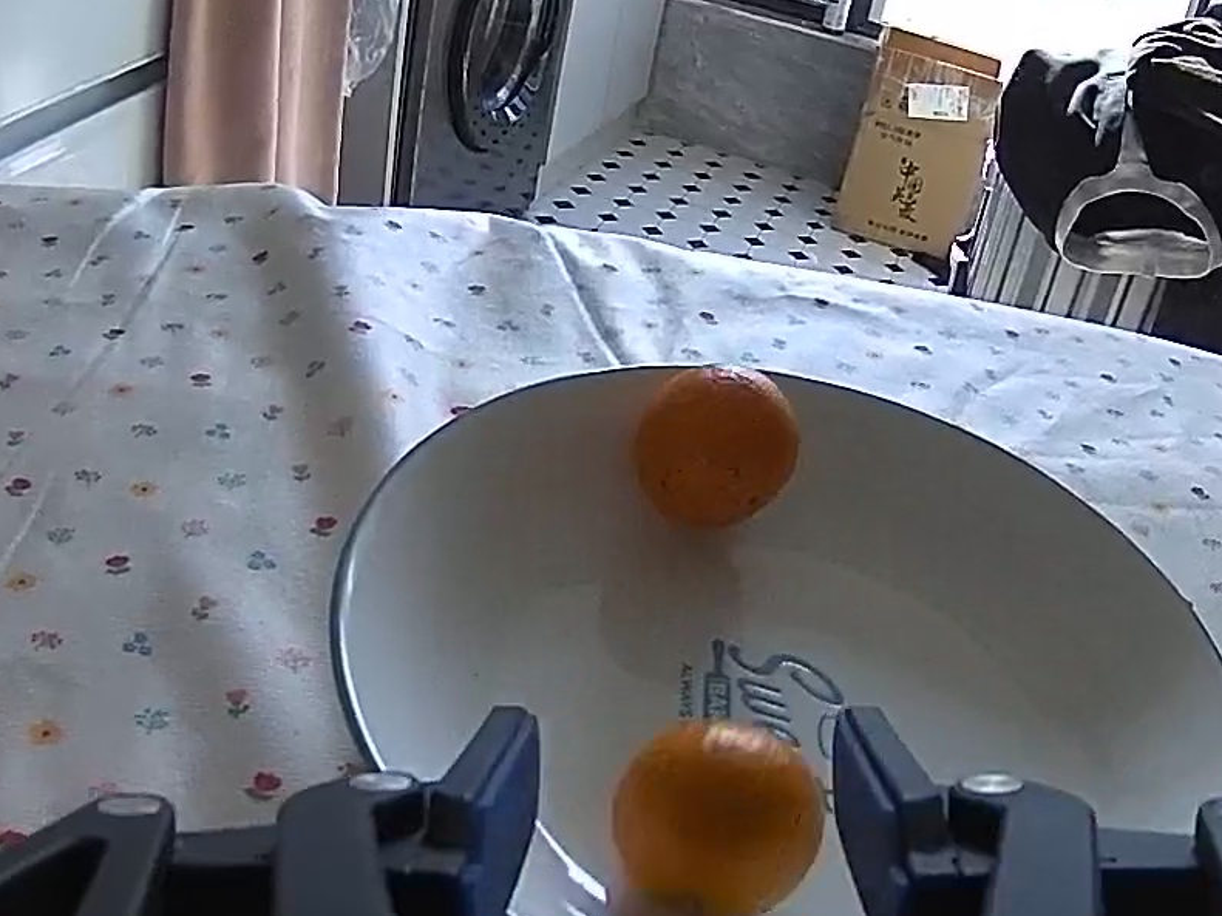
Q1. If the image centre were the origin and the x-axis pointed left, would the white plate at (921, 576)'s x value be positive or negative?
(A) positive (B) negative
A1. (B)

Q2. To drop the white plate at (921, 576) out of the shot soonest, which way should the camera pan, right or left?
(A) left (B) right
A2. (A)

